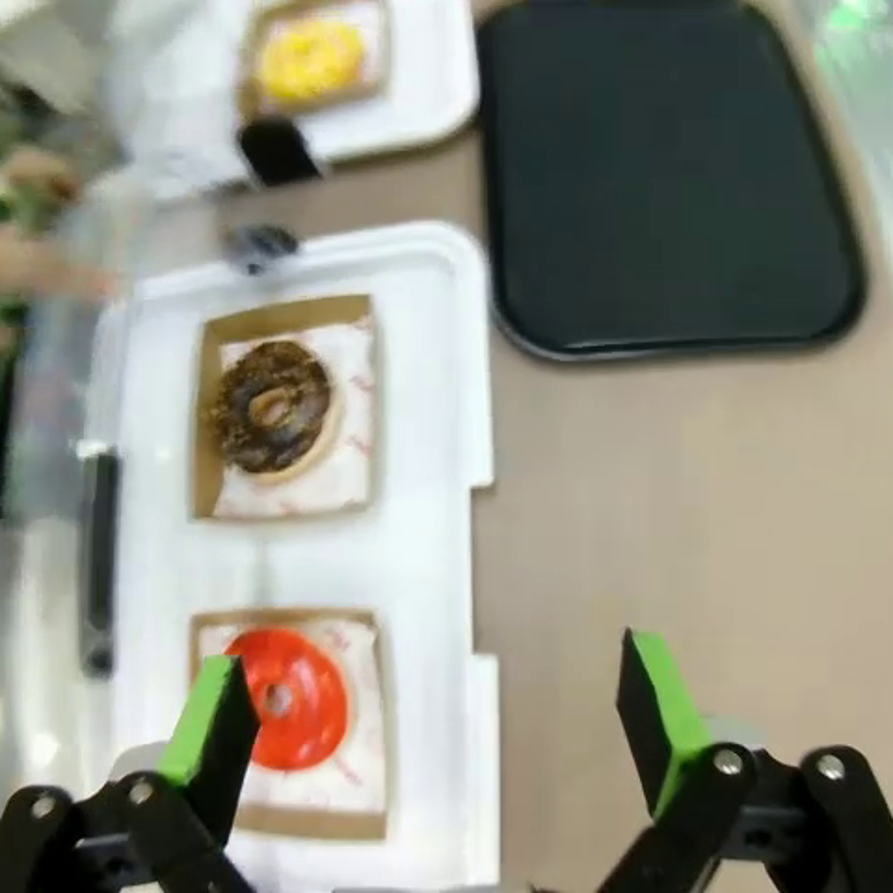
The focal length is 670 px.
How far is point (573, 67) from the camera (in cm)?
46.0
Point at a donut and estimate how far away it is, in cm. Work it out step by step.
Pixel: (276, 413)
Edges: (225, 456), (324, 369)
Apparent span = √((324 − 225)² + (456 − 369)²) = 132 px
Real span ≈ 8.8 cm
Distance = focal length × real span ÷ apparent span = 670 × 8.8 ÷ 132 = 44.7 cm
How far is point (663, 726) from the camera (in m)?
0.106
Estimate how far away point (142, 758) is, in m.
0.108
